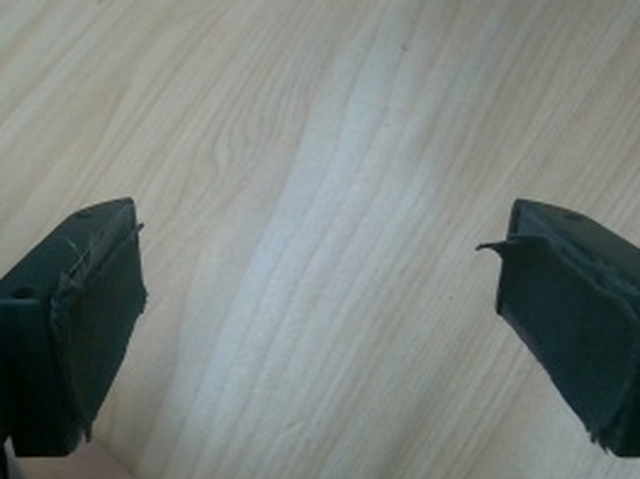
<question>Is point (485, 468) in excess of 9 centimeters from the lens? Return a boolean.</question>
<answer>true</answer>
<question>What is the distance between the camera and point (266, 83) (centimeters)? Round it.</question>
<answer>24 centimeters</answer>
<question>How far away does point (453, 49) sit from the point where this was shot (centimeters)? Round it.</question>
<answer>22 centimeters</answer>
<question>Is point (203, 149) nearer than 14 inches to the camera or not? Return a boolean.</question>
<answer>true</answer>
